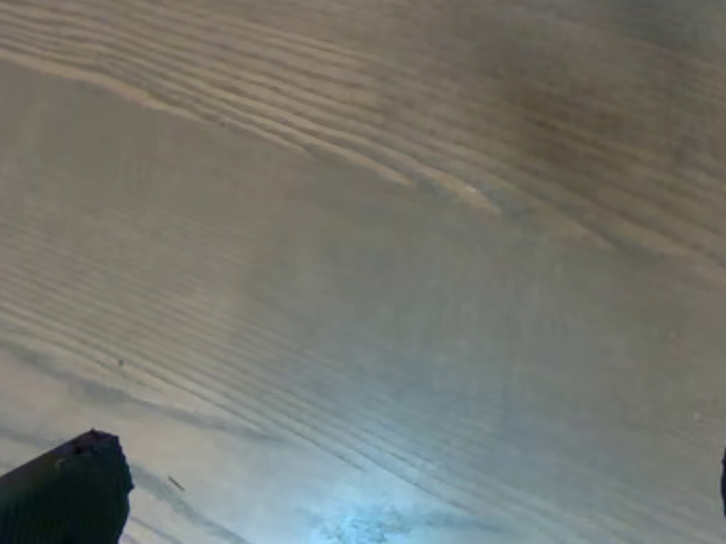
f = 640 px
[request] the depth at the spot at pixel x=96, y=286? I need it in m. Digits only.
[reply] 0.449
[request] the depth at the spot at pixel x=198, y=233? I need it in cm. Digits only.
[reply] 44.1
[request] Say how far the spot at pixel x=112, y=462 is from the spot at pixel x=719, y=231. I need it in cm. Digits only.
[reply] 38.4
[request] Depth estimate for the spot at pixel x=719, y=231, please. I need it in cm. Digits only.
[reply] 37.6
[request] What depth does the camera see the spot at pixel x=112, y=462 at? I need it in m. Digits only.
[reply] 0.098
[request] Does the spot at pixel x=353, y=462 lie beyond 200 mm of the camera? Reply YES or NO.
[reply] YES
